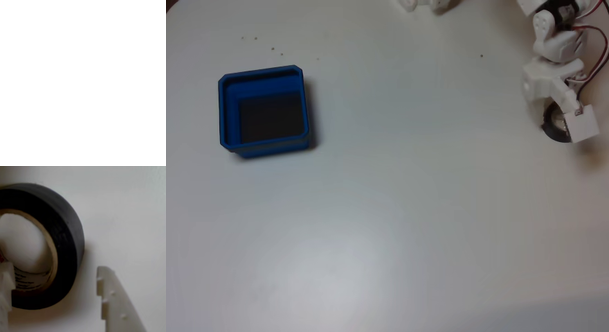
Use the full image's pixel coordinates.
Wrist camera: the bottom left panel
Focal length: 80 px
What's the range from the camera to the point at 29,265?
A) 16 centimeters
B) 11 centimeters
C) 8 centimeters
B) 11 centimeters

Depth reading at the point at 110,177?
A) 8 centimeters
B) 23 centimeters
C) 39 centimeters
D) 13 centimeters
A) 8 centimeters

the depth at the point at 107,210?
A) 33 centimeters
B) 21 centimeters
C) 9 centimeters
D) 14 centimeters
C) 9 centimeters

I want to know how far the point at 100,188 is from the point at 124,218.
A) 7 centimeters
B) 2 centimeters
C) 11 centimeters
D) 4 centimeters
D) 4 centimeters

What's the camera's distance to the point at 38,323?
A) 13 centimeters
B) 6 centimeters
A) 13 centimeters

how far away is the point at 100,188 from the camera in this shot
A) 28 centimeters
B) 4 centimeters
C) 8 centimeters
D) 15 centimeters
C) 8 centimeters

Report the depth value at the point at 90,190.
A) 8 centimeters
B) 6 centimeters
C) 4 centimeters
D) 12 centimeters
A) 8 centimeters

how far is the point at 29,265 from the point at 90,190 in real life
A) 11 centimeters
B) 2 centimeters
C) 4 centimeters
D) 7 centimeters
A) 11 centimeters

